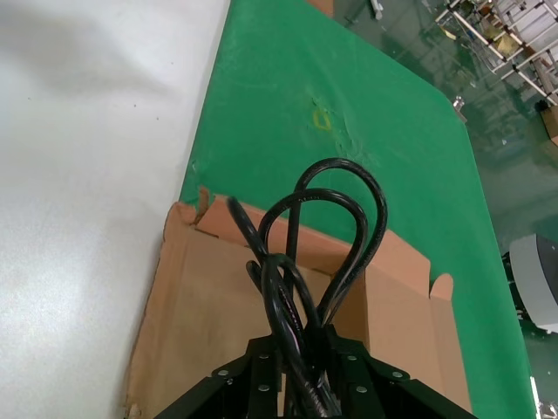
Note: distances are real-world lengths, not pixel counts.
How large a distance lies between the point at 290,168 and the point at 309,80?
7.32 inches

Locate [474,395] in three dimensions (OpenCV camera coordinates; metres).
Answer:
(0.258, 0.245, 0.449)

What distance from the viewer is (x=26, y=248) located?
265mm

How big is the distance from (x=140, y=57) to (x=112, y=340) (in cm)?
31.2

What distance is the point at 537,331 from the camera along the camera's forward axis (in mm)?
2044

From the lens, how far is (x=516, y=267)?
6.266 ft

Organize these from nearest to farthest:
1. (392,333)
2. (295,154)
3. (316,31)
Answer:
(392,333), (295,154), (316,31)

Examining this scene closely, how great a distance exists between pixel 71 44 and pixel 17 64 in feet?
0.19

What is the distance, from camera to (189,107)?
15.85 inches

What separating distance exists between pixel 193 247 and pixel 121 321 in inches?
3.47

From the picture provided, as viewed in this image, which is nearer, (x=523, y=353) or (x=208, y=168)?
(x=208, y=168)

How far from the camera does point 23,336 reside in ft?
0.79

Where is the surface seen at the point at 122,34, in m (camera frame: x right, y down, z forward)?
(-0.186, -0.208, 0.398)

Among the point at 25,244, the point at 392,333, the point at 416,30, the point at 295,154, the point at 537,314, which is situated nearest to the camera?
the point at 25,244

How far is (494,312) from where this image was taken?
0.54 meters

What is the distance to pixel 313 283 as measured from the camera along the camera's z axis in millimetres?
383

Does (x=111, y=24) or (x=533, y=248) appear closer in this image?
(x=111, y=24)

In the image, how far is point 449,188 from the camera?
638 mm

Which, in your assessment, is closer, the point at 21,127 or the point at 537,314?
the point at 21,127

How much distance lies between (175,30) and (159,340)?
0.38 meters

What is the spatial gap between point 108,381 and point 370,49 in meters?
0.72

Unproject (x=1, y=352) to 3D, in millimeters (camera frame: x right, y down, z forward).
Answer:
(-192, 97, 233)

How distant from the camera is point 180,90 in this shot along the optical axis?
0.41 meters
